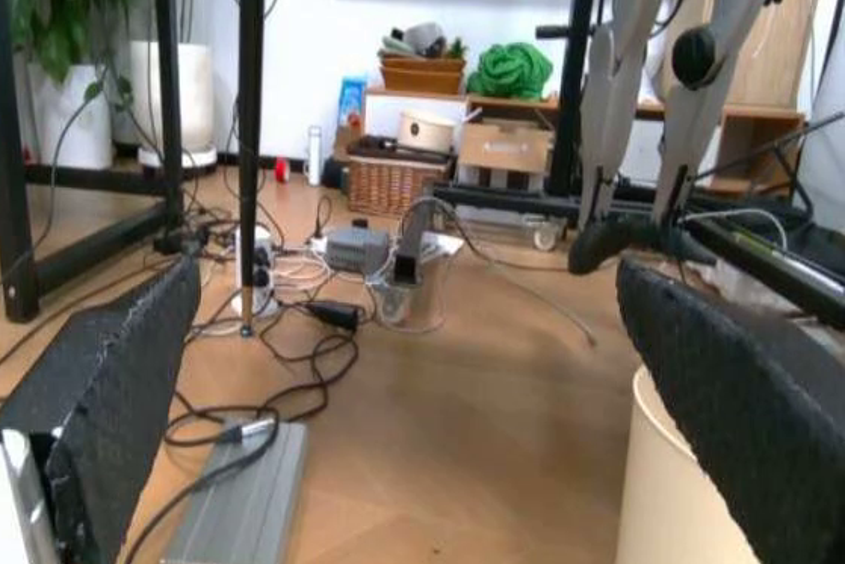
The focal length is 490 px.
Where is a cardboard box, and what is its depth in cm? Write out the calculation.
Pixel: (493, 145)
Opposite edges: (504, 169), (509, 121)
Span in the image = √((509 − 504)² + (169 − 121)²) = 48 px
Actual span ≈ 20.2 cm
Distance = focal length × actual span / span in the image = 490 × 20.2 / 48 = 206.2 cm
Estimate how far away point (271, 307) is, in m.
1.306
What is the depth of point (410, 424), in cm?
93.7
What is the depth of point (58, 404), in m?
0.074
